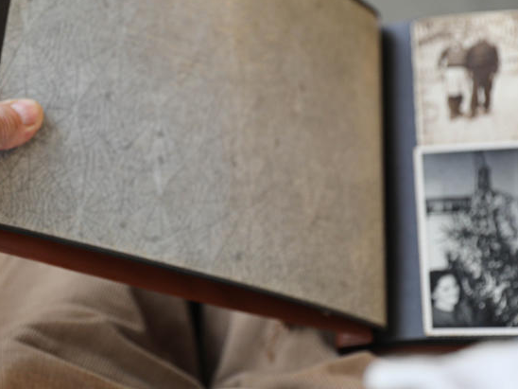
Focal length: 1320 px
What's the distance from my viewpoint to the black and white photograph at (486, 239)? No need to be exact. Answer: 88 cm
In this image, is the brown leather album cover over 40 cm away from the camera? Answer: Yes
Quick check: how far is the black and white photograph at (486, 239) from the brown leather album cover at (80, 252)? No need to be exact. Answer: 28 cm
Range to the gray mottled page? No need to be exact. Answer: 84 cm
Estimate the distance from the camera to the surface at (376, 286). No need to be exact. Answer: 89 cm
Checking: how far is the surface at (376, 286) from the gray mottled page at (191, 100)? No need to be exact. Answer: 19 cm
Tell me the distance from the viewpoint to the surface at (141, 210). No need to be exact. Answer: 79 cm
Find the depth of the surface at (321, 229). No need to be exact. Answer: 87 cm
